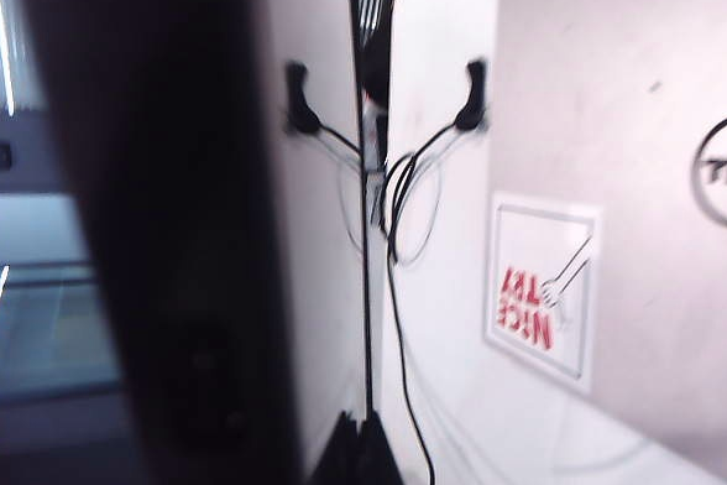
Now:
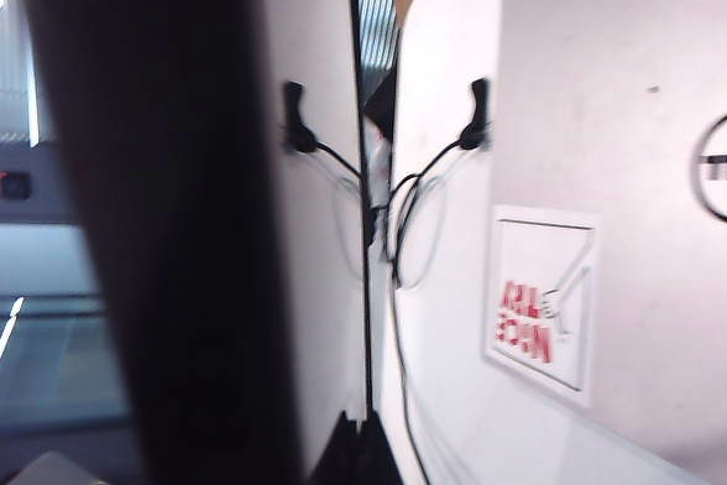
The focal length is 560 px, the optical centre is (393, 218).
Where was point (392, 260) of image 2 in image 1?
[389, 237]
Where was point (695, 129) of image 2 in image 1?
[696, 131]
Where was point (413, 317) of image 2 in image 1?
[411, 294]
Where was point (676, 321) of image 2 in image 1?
[675, 317]
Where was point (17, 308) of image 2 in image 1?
[5, 277]
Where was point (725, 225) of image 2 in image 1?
[724, 228]
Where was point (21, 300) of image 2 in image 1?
[7, 268]
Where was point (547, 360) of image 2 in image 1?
[546, 347]
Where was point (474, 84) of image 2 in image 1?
[470, 65]
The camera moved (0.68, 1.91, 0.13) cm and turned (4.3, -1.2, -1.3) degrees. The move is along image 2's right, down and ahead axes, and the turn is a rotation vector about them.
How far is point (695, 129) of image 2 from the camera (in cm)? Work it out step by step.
In image 1: (696, 131)
Lens distortion: small
Corrected for the turn = (696, 131) rotated by (-4.3, 1.2, 1.3) degrees = (710, 180)
Shift in y = 180 - 129 = 51 px
Pixels from centre = 180 - 218 = -38 px
Depth = (focal length * move down - pixels from centre * move ahead) / shift = (560 * 1.91 - (-38) * 0.13) / 51 = (1069.6 - (-4.94)) / 51 = 1074.54 / 51 = 21.1 cm
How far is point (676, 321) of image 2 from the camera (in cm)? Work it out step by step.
In image 1: (675, 317)
Lens distortion: small
Corrected for the turn = (675, 317) rotated by (-4.3, 1.2, 1.3) degrees = (692, 369)
Shift in y = 369 - 321 = 48 px
Pixels from centre = 369 - 218 = 151 px
Depth = (focal length * move down - pixels from centre * move ahead) / shift = (560 * 1.91 - 151 * 0.13) / 48 = (1069.6 - 19.63) / 48 = 1049.97 / 48 = 21.9 cm
